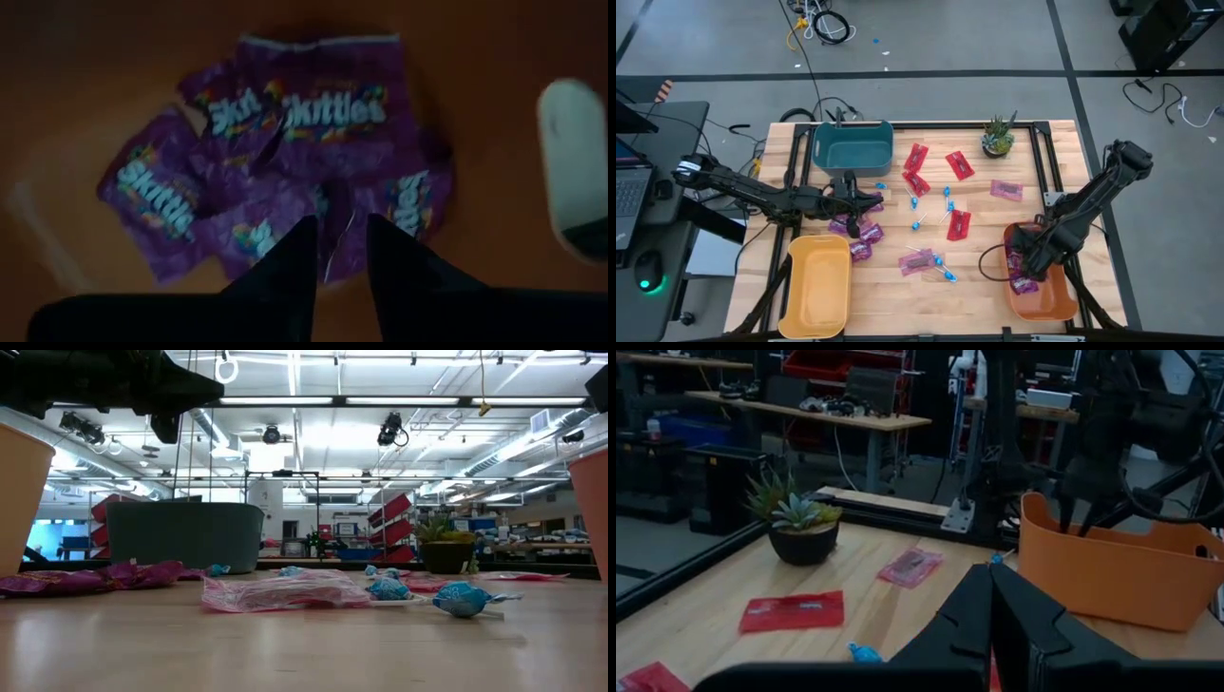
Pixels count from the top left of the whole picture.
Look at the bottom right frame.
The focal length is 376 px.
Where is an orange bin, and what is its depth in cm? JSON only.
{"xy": [1121, 577], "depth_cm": 47.0}
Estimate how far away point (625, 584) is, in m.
1.73
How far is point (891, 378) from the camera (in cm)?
298.1
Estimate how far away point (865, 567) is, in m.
0.57
